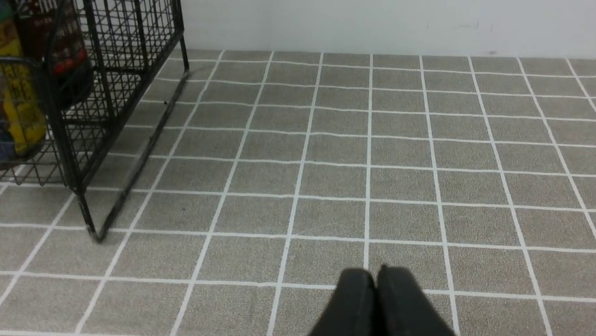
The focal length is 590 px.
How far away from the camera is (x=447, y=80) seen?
21.02 inches

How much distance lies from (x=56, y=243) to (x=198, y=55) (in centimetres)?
26.6

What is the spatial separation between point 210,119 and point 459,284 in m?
0.248

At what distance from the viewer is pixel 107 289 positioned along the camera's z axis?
13.45 inches

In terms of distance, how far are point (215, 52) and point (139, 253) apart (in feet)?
0.917

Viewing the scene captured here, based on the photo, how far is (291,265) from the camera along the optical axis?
35.0 centimetres

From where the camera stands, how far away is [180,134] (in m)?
0.469

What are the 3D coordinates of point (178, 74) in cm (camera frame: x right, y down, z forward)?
(-10.7, -8.5, 55.0)

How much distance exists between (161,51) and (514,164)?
0.290m

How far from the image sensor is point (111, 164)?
439 millimetres

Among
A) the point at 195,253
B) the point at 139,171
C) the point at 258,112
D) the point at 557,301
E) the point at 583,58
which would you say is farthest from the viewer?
the point at 583,58

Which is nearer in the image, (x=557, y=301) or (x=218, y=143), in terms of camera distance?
(x=557, y=301)

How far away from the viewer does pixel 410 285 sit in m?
0.104

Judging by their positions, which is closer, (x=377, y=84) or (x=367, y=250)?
(x=367, y=250)

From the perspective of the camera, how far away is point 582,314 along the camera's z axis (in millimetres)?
310

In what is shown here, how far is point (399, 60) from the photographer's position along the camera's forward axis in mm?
569

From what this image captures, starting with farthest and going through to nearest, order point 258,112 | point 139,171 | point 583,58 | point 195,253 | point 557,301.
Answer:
point 583,58, point 258,112, point 139,171, point 195,253, point 557,301

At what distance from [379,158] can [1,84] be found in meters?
0.244

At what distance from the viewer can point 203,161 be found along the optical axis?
44.0 centimetres

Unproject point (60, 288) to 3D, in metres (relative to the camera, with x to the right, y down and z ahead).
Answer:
(-0.130, 0.066, 0.343)

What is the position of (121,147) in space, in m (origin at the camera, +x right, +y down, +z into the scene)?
(-0.130, -0.015, 0.456)

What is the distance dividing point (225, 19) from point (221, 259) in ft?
0.975

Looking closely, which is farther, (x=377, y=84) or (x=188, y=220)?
(x=377, y=84)
